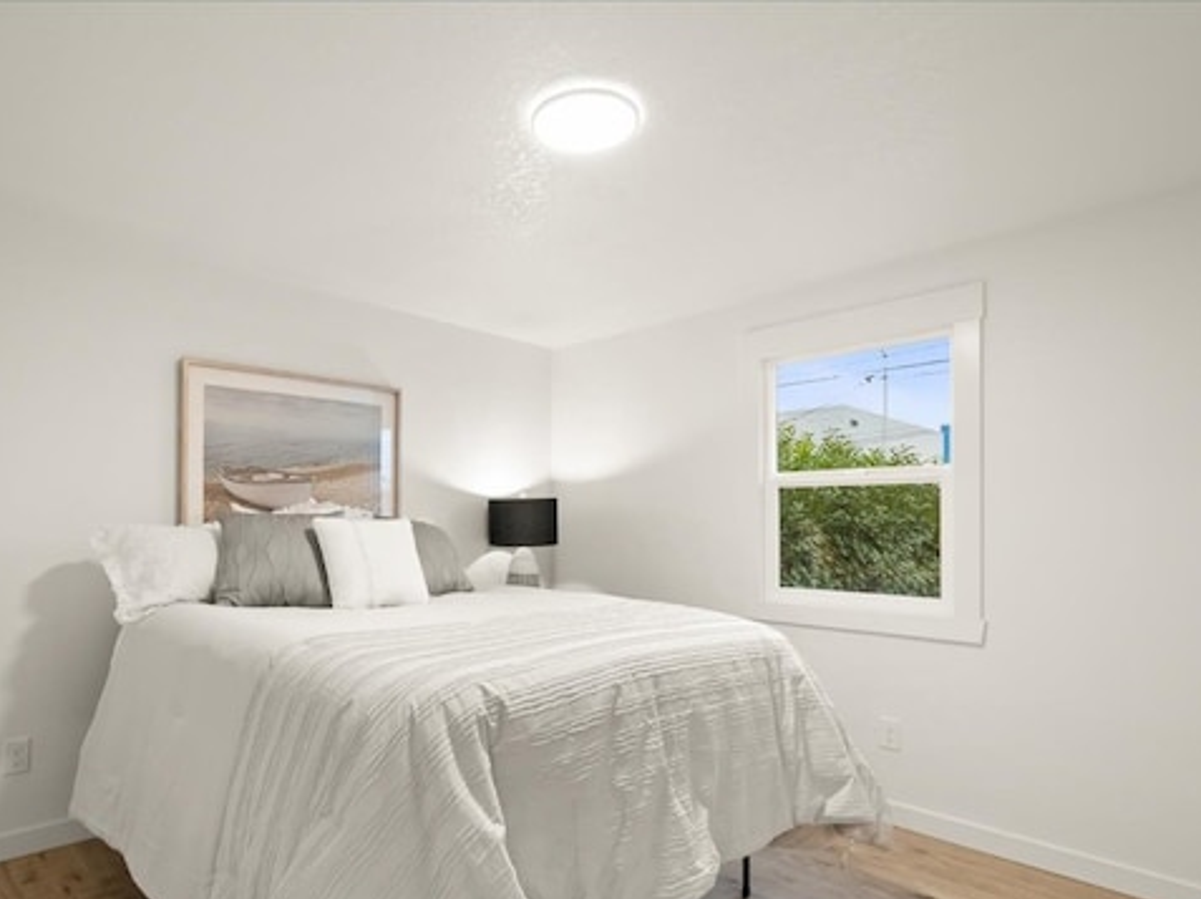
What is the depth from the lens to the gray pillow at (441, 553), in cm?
313.7
